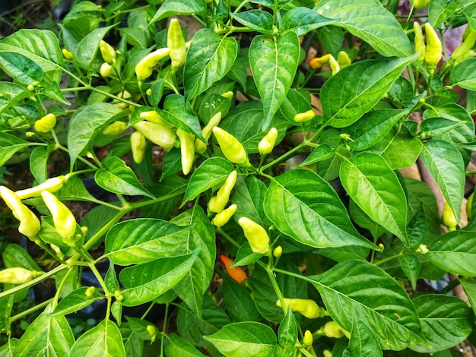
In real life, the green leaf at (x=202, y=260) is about 7 cm long.
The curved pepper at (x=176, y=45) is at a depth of 38 cm.
